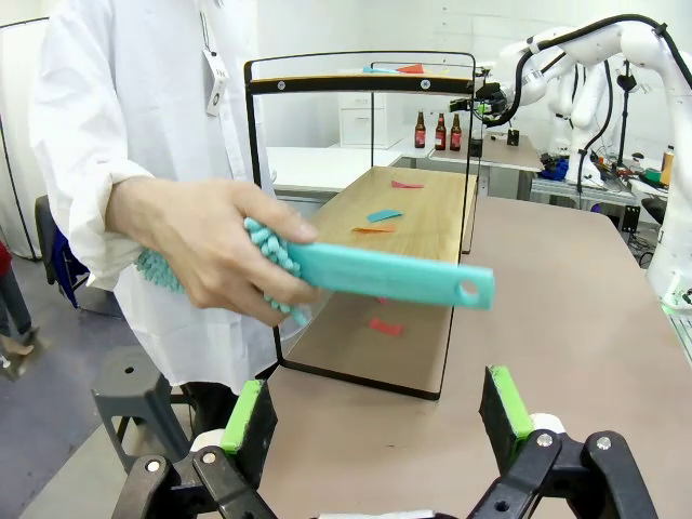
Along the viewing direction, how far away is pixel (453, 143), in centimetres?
Approximately 213.9 cm.
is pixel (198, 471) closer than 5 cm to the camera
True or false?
False.
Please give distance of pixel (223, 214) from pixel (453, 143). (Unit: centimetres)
211.3 cm
